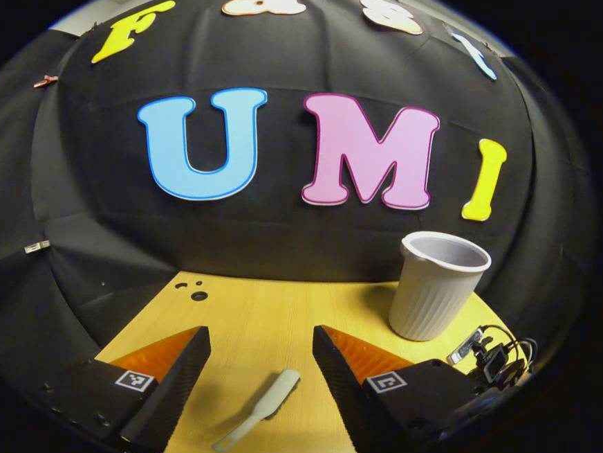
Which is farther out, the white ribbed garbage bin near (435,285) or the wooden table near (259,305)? Of the white ribbed garbage bin near (435,285) and the wooden table near (259,305), the one sitting further away is the wooden table.
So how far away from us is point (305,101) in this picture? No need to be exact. From the viewpoint of this photo, point (305,101) is 39 cm away.
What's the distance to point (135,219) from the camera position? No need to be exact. Relative to the camera, point (135,219) sits at a depth of 48 cm.
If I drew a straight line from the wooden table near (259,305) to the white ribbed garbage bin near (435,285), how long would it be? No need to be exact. Taking depth into account, the wooden table near (259,305) and the white ribbed garbage bin near (435,285) are 44 cm apart.
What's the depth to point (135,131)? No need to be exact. Point (135,131) lies at roughly 37 cm from the camera.
